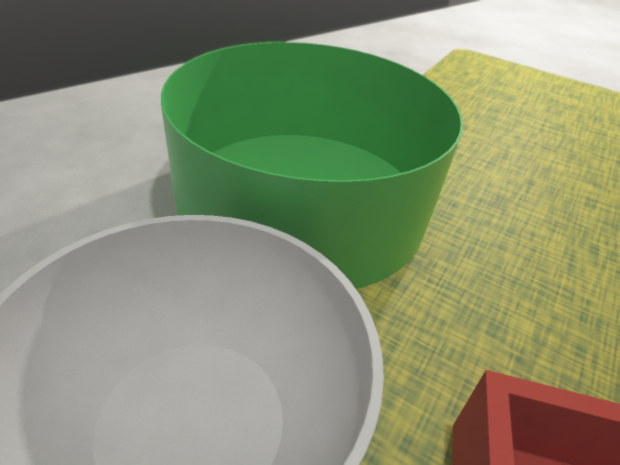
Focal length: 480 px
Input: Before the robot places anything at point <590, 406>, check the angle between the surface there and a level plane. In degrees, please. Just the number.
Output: 0
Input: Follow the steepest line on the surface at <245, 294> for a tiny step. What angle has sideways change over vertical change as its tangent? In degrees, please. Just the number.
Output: 34
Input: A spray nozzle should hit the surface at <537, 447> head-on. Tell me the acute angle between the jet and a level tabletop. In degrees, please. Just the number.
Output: 0
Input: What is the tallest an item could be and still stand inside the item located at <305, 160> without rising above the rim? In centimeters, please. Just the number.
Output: 6
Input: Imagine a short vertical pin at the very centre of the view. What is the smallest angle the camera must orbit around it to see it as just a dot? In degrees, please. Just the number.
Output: 49
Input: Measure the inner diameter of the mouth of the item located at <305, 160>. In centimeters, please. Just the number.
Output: 14
